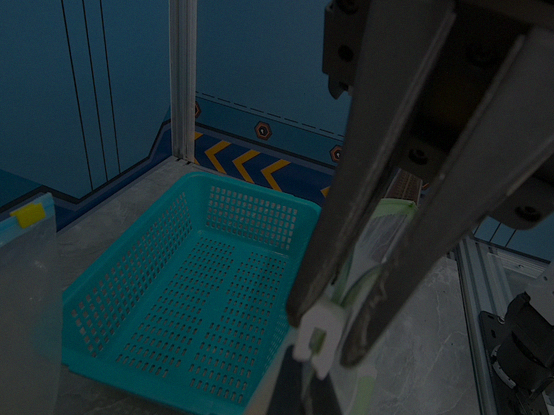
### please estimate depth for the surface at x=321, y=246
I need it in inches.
In camera coordinates, the surface at x=321, y=246 has a depth of 3 inches.

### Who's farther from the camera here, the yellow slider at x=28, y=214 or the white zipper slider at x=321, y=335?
Between the yellow slider at x=28, y=214 and the white zipper slider at x=321, y=335, the object deeper in the scene is the yellow slider.

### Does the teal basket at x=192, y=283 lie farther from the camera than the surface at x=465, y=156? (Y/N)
Y

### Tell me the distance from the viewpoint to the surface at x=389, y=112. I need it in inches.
The surface at x=389, y=112 appears at a camera distance of 3 inches.

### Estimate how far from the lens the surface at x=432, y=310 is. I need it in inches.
The surface at x=432, y=310 sits 23 inches from the camera.

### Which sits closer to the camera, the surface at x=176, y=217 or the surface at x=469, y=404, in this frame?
Of the surface at x=176, y=217 and the surface at x=469, y=404, the shallower in depth is the surface at x=469, y=404.

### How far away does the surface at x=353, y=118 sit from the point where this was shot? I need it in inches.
Seen from the camera, the surface at x=353, y=118 lies at a depth of 3 inches.

